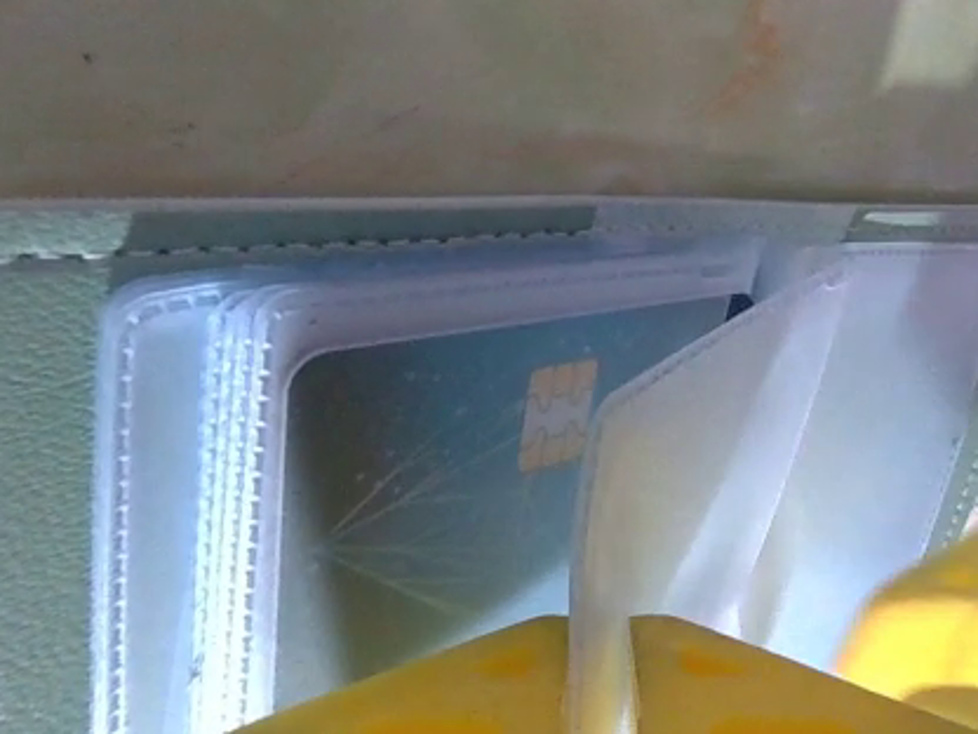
Gripper pointing at the gold chip at 558,415 with under 0.9 cm of offset from its axis? Answer in JSON.
Answer: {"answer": false}
Checking: how far is the gold chip at 558,415 from my camera right now? (in cm) Round it. Answer in JSON.
Answer: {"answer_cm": 9}
